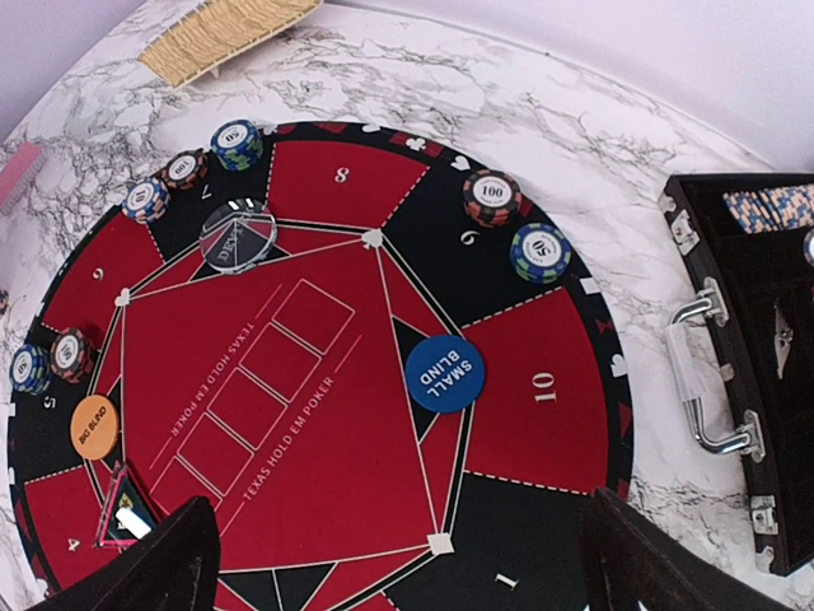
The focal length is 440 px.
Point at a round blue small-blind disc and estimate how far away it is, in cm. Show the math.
Pixel: (445, 372)
Edges: (406, 374), (485, 374)
Size in pixels = 485 - 406 = 79 px
Physical size ≈ 4.8 cm
Distance from the camera = focal length * physical size / size in pixels = 440 * 4.8 / 79 = 26.7 cm
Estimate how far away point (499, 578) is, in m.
0.214
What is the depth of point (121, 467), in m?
0.245
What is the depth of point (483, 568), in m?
0.217
